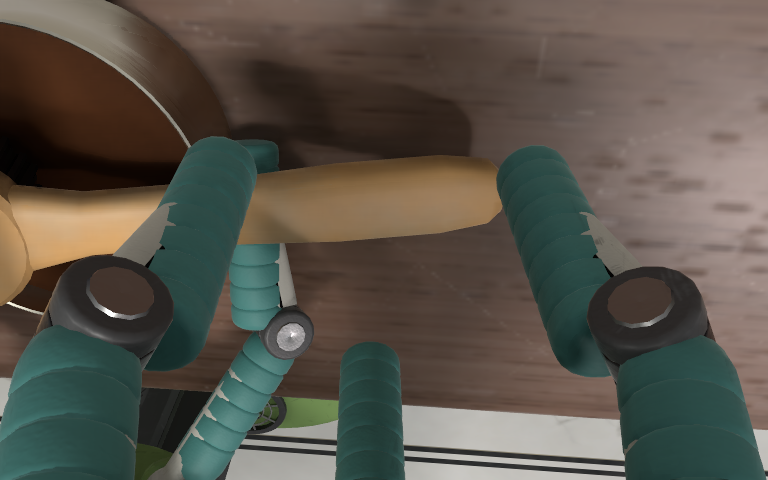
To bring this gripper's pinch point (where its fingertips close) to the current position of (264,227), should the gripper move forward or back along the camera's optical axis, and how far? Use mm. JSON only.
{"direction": "forward", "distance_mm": 21}

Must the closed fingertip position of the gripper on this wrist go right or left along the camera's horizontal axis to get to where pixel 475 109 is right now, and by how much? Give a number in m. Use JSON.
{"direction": "right", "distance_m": 0.025}

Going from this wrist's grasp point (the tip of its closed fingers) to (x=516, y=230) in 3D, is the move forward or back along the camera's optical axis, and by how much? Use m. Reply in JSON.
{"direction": "back", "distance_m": 0.017}

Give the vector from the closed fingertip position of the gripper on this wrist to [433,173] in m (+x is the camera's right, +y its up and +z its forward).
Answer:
(0.013, 0.022, 0.023)

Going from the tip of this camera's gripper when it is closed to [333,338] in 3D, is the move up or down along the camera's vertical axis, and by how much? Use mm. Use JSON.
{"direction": "down", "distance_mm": 25}

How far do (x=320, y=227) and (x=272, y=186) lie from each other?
0.01 meters

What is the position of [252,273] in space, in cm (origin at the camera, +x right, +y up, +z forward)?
(-3.3, -0.8, 16.7)

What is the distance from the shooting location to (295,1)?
154 millimetres

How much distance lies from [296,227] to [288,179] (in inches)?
0.45

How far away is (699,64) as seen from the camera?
0.16 metres

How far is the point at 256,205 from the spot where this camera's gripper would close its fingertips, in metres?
0.04

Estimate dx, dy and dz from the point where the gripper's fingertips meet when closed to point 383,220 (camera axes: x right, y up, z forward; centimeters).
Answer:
(0.2, 1.1, 2.7)

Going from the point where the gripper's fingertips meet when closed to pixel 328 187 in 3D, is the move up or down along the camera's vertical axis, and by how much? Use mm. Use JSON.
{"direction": "up", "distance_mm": 18}

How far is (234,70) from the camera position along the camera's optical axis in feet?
0.54

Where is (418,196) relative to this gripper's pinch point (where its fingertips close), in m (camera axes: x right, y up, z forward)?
(0.010, 0.017, 0.025)

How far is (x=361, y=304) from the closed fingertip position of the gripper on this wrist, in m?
0.08

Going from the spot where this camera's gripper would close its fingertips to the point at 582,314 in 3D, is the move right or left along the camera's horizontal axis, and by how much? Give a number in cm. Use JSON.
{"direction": "right", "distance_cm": 2.8}

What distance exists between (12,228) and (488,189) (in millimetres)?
103

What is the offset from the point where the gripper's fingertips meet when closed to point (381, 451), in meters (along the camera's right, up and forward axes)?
(0.001, -0.035, 0.001)

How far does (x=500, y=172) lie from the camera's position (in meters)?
0.13
